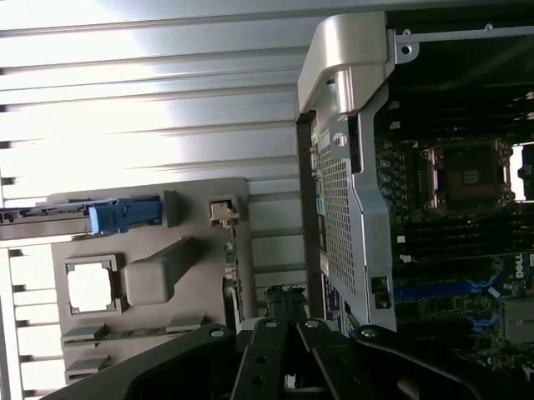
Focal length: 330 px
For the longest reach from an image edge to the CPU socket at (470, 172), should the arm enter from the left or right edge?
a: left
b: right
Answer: a
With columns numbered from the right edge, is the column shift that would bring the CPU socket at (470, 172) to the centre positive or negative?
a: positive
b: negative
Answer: a
